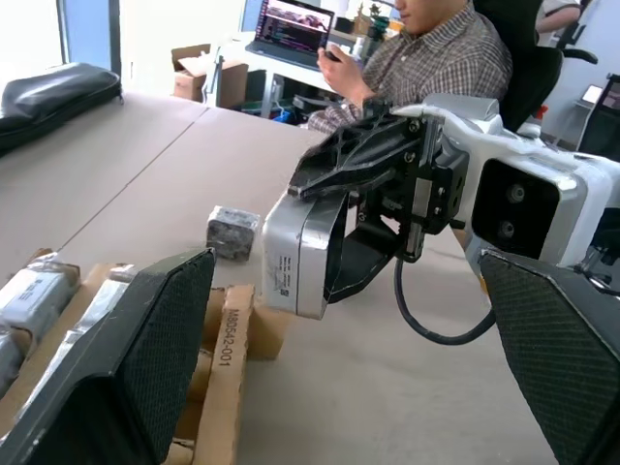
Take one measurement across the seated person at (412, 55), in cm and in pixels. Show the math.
Actual size ~ 41.5 cm
Opposite edges: (323, 73), (501, 39)
Apparent size = sqrt((501 - 323)**2 + (73 - 39)**2) = 181 px
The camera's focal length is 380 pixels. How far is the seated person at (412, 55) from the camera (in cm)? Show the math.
Distance = focal length * actual size / apparent size = 380 * 41.5 / 181 = 87.1 cm
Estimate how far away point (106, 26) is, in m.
1.034
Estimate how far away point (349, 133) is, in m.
0.146
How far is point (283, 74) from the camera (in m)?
1.323
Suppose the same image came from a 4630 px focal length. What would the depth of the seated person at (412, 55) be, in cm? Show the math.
Distance = focal length * actual size / apparent size = 4630 * 41.5 / 181 = 1061.6 cm
